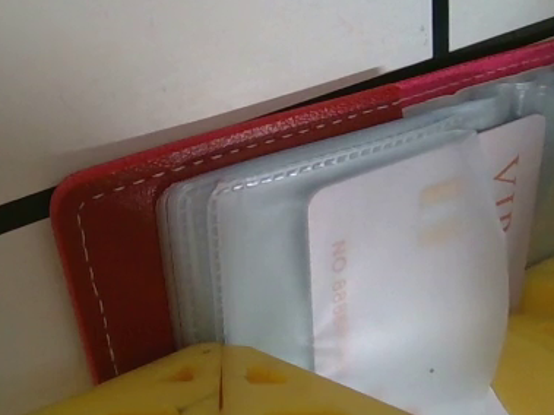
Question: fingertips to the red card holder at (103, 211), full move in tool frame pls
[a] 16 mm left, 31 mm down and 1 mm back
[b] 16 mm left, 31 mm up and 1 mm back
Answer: [b] 16 mm left, 31 mm up and 1 mm back

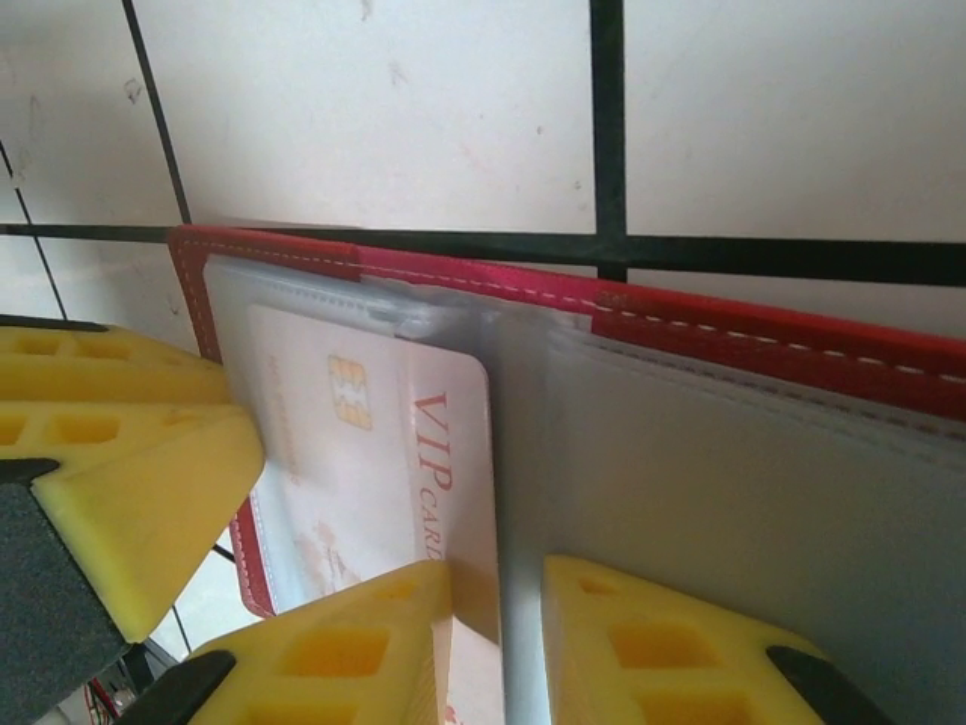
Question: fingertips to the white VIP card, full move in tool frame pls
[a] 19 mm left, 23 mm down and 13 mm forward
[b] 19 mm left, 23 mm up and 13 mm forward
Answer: [b] 19 mm left, 23 mm up and 13 mm forward

